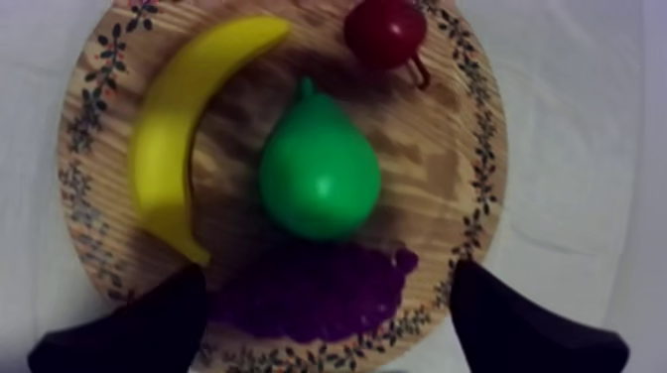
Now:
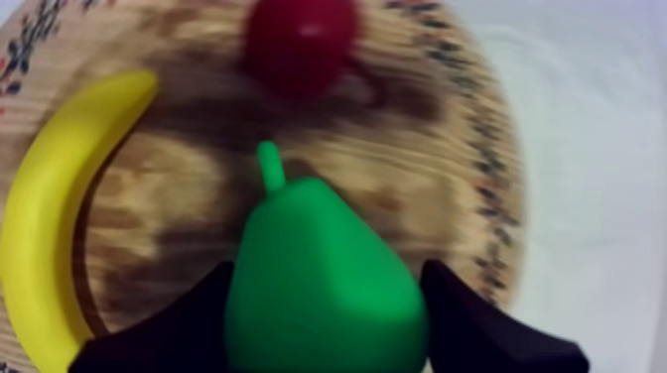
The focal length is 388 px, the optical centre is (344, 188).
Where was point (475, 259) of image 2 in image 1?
[464, 218]
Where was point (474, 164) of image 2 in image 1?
[474, 148]
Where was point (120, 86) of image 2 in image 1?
[272, 24]
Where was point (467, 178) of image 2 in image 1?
[468, 156]
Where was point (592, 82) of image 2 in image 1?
[571, 120]
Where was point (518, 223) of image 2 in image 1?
[496, 200]
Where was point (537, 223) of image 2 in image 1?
[509, 207]
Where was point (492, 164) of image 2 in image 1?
[486, 151]
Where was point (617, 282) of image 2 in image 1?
[565, 282]
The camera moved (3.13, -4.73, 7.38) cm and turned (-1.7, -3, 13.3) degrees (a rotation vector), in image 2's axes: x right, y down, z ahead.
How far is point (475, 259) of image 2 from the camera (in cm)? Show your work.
Match in image 1: (464, 218)
Lens distortion: too large to triangulate
Estimated depth ≈ 19.0 cm
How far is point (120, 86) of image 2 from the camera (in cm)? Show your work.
Match in image 1: (272, 24)
Lens distortion: too large to triangulate
Estimated depth ≈ 11.8 cm
